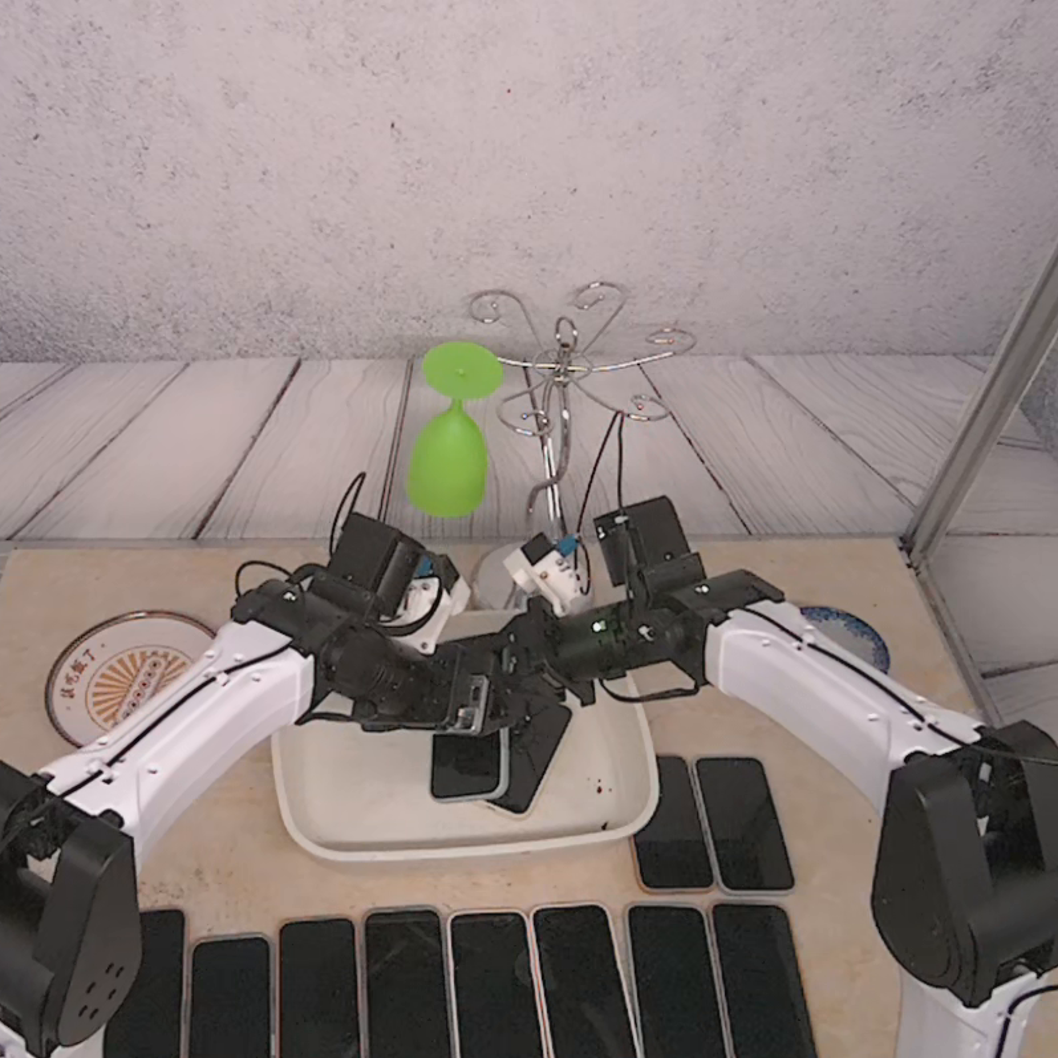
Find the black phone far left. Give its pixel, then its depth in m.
(230, 993), 0.878 m
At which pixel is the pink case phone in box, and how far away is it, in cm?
(737, 791), 100.6 cm
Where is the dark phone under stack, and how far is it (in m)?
(672, 851), 0.966 m
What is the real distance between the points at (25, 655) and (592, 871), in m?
0.665
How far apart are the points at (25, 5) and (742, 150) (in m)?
0.634
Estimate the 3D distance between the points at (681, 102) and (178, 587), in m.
0.738
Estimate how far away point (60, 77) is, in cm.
86.6
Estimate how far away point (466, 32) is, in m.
0.840
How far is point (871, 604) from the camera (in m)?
1.180
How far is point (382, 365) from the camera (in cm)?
108.5
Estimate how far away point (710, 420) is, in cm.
114.5
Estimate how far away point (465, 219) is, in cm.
96.9
